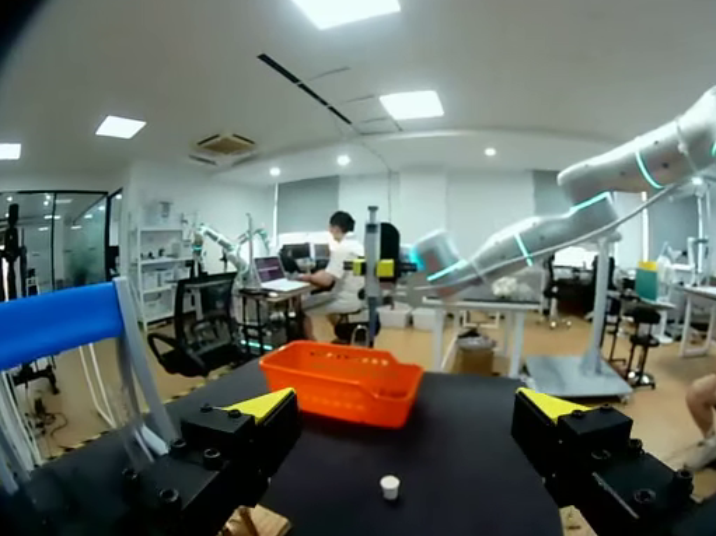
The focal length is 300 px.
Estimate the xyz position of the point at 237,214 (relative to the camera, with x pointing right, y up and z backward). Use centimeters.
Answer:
(-248.6, 109.3, -568.6)

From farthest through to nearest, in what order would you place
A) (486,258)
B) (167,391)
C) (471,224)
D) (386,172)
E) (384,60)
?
(386,172) → (471,224) → (384,60) → (167,391) → (486,258)

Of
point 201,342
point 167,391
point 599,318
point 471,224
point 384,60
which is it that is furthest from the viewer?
point 471,224

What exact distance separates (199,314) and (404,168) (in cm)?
448.5

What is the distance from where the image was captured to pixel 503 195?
4.665 meters

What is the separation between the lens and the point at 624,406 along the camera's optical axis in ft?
4.124

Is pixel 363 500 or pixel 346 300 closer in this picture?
pixel 363 500

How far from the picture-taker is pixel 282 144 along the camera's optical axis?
4.120 m

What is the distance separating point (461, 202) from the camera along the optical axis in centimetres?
493.7

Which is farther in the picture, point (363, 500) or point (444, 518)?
point (363, 500)

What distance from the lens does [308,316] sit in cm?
270.2

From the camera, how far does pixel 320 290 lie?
2612mm

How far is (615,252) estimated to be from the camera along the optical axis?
385.8 cm

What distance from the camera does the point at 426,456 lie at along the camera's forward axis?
0.361 meters

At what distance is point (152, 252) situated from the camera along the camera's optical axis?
3.904 meters

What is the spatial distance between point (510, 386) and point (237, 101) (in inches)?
130.52

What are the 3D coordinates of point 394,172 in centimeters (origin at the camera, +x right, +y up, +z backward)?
(65.1, 181.3, -542.0)

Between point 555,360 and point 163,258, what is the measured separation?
526.4cm

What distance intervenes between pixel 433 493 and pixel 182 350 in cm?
144.7

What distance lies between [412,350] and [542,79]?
298.7 centimetres

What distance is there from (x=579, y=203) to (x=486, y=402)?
458mm

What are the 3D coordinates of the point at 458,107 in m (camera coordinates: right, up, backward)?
(1.043, 1.809, -2.811)
